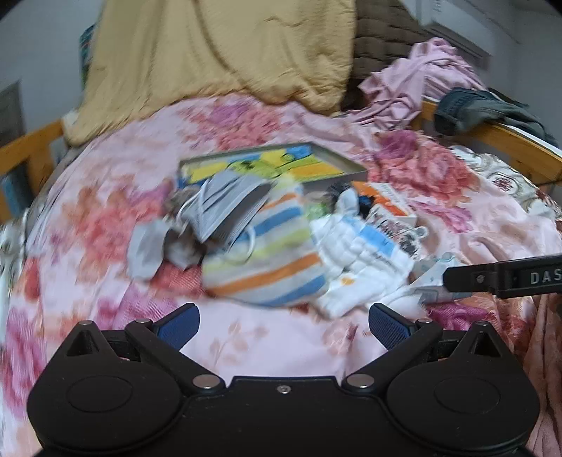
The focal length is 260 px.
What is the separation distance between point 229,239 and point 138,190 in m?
0.293

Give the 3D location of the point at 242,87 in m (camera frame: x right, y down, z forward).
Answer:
(-0.154, -0.561, 0.821)

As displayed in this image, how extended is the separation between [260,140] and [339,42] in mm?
532

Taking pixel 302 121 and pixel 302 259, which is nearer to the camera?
pixel 302 259

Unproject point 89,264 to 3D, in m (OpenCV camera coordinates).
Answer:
(-0.225, 0.025, 0.240)

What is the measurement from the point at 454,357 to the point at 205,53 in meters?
1.152

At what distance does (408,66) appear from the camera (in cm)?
64.2

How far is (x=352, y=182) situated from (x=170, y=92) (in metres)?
0.734

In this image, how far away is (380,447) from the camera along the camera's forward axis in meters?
0.037

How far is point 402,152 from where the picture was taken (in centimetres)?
55.1

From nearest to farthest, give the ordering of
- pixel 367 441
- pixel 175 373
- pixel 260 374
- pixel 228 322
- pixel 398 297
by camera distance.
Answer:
pixel 367 441, pixel 175 373, pixel 260 374, pixel 228 322, pixel 398 297

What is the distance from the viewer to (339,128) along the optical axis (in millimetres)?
711

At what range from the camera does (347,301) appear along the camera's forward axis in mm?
239

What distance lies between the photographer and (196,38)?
0.795 m

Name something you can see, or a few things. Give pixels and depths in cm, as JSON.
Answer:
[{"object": "floral bedspread", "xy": [105, 217], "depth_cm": 32.1}, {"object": "white padded cloth", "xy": [358, 257], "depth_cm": 26.8}, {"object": "striped cloth", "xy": [270, 259], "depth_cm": 23.4}]

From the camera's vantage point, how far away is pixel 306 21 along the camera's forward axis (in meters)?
0.837

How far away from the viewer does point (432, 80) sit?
1.953 ft

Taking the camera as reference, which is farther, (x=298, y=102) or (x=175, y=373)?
(x=298, y=102)
